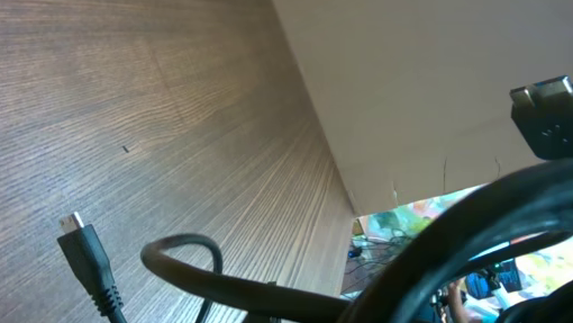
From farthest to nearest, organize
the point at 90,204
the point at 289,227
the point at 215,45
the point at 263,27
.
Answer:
1. the point at 263,27
2. the point at 289,227
3. the point at 215,45
4. the point at 90,204

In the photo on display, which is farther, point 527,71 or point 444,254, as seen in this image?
point 527,71

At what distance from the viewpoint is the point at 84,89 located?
0.935 ft

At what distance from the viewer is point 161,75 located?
374 mm

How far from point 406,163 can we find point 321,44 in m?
0.33

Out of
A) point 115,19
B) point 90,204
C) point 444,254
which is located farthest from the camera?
point 115,19

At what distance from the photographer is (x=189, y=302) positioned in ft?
1.04

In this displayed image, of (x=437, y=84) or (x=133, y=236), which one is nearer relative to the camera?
(x=133, y=236)

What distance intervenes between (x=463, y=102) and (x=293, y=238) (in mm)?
470

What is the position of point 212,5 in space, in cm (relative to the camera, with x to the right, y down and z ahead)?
(-10.3, -21.9, 52.2)

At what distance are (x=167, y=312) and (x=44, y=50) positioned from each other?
8.55 inches

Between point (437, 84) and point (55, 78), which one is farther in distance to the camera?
point (437, 84)

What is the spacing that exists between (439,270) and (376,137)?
0.79 metres

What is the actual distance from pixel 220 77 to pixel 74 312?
1.088 ft

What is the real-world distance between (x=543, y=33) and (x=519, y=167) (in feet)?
0.88

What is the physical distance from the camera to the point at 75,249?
15.1cm

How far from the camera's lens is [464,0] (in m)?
0.68

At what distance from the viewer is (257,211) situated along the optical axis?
474 millimetres

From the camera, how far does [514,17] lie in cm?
66.9

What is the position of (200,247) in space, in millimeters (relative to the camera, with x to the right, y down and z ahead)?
(-84, 84, 355)

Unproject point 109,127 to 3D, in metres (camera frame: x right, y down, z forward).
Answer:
(-0.142, -0.027, 0.296)

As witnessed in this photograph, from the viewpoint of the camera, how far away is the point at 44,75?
25.8 centimetres

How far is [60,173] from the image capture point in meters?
0.25
